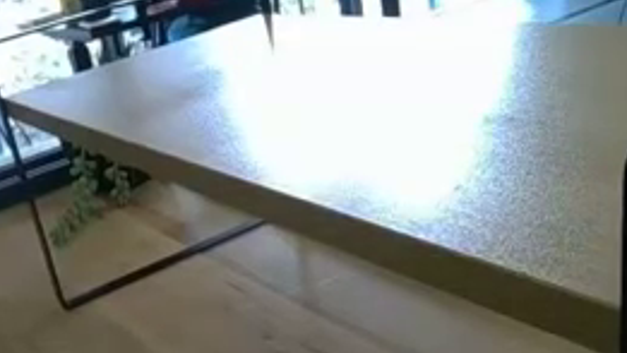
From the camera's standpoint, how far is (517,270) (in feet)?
0.588

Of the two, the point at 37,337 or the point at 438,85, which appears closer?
the point at 438,85

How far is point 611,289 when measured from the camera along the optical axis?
6.60 inches

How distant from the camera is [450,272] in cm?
19.3

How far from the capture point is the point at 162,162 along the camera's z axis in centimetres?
30.0

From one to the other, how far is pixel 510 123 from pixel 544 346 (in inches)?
6.87

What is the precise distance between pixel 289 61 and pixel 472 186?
20.4 centimetres

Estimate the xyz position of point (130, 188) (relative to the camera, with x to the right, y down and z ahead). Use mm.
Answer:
(-168, 10, 704)

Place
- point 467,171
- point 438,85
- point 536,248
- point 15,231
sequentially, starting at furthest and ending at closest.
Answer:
point 15,231 > point 438,85 > point 467,171 > point 536,248

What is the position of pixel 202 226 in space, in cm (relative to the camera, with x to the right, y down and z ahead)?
(-8.7, 3.9, 60.2)

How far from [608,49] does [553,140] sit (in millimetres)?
106

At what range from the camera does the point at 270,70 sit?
403 millimetres

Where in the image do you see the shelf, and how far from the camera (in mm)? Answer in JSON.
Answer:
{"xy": [508, 121], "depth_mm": 276}

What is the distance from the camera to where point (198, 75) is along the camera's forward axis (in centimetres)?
41.9

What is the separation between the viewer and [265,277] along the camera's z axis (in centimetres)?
51.1

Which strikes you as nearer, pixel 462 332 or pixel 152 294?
pixel 462 332

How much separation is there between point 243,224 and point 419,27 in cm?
22.2

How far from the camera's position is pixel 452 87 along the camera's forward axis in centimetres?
32.4
